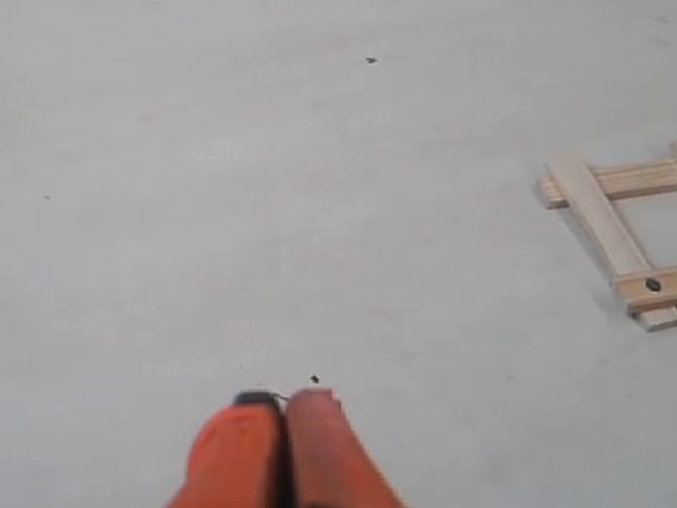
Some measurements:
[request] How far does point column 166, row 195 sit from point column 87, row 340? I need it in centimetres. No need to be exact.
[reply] Roughly 10 centimetres in a straight line.
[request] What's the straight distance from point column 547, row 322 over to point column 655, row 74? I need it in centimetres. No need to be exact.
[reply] Roughly 22 centimetres in a straight line.
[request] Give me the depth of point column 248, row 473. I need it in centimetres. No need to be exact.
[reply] That's 9 centimetres.
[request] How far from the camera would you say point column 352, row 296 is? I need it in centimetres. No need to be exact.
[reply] Depth: 43 centimetres.
